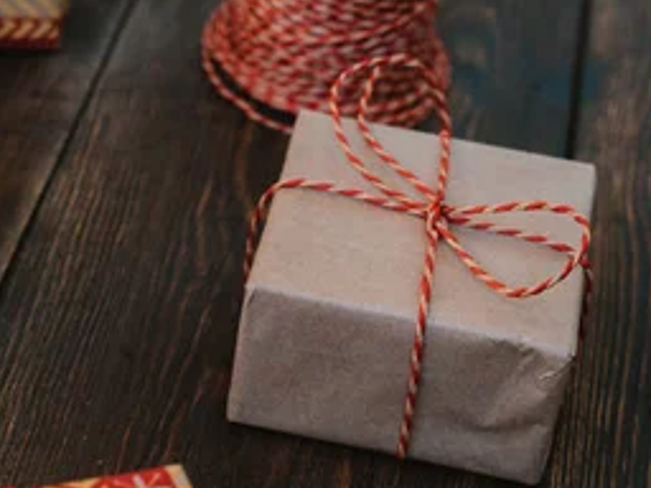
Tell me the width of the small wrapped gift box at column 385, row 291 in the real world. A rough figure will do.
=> Roughly 10 cm
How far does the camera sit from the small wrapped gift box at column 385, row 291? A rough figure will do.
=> Roughly 75 cm
